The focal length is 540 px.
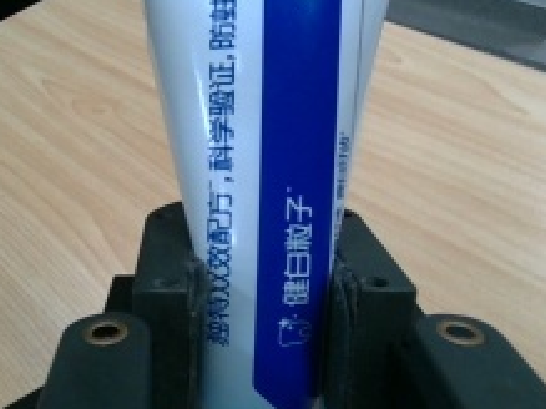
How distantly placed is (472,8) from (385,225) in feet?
4.77

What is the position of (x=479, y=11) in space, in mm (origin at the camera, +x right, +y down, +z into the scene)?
(546, -517, 1540)

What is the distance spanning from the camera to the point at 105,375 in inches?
2.35

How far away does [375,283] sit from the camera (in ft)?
0.26

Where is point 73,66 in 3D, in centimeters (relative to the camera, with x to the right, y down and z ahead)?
(-14.5, -10.1, 38.0)

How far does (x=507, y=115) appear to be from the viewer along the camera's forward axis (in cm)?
34.1

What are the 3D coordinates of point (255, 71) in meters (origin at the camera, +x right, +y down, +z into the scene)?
(-0.003, -0.018, 0.072)

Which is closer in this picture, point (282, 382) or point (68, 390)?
point (68, 390)

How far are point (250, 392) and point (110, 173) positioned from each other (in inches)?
9.68

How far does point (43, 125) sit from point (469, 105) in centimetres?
26.6

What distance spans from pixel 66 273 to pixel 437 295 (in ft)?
0.58

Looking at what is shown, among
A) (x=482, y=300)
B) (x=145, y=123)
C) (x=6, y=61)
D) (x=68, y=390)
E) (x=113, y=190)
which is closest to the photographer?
(x=68, y=390)

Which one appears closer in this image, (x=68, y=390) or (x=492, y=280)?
(x=68, y=390)

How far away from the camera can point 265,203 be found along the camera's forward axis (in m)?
0.08

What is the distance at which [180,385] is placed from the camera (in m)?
0.08

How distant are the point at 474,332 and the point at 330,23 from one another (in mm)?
45

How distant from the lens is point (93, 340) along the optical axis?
66 mm

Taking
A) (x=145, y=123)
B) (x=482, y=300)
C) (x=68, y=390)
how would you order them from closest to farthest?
(x=68, y=390) → (x=482, y=300) → (x=145, y=123)

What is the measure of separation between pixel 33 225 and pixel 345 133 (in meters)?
0.25

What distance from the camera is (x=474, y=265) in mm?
267

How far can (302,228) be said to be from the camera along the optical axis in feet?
0.26

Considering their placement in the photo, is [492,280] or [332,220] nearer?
[332,220]

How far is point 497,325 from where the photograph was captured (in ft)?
0.81
